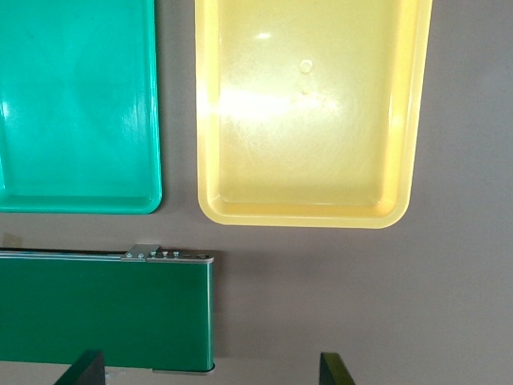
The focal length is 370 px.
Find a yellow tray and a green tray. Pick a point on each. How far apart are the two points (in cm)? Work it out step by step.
Yellow tray: pixel (309, 85), depth ~ 45.3 cm
Green tray: pixel (58, 73), depth ~ 47.2 cm
Difference in the image plane ~ 32.4 cm
Depth difference = 47.2 - 45.3 = 1.9 cm
Total distance = sqrt(difference in the image plane**2 + depth difference**2) = sqrt(32.4**2 + 1.9**2) = 32.5 cm
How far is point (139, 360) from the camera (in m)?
0.483
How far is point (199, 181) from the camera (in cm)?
46.7
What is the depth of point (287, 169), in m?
0.480
